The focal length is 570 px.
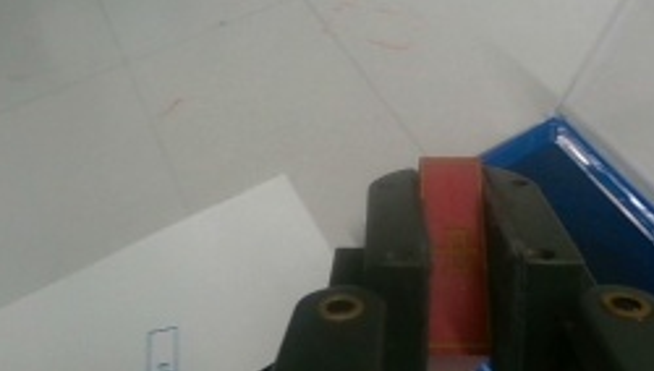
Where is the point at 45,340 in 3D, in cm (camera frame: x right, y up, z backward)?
(-9.4, -5.3, -20.5)

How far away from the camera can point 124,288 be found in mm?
212

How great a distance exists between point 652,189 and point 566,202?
42 millimetres

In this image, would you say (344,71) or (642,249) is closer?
(642,249)

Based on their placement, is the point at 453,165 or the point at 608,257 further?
the point at 608,257

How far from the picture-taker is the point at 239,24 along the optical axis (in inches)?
11.26

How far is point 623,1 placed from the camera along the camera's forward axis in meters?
0.26

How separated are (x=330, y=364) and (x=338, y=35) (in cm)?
22.9

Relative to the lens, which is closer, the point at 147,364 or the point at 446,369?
the point at 446,369

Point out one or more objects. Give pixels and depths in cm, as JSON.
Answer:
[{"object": "thin red block", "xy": [451, 265], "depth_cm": 9.1}]

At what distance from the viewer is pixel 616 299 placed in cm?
6.8

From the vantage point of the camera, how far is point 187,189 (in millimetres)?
234

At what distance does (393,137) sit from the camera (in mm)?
232

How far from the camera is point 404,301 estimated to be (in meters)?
0.08

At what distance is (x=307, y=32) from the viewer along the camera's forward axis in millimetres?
276

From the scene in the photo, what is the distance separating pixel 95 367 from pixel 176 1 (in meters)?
0.19

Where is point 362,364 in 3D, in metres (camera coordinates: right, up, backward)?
(0.004, -0.019, -0.061)

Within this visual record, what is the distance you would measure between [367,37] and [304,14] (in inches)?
1.45
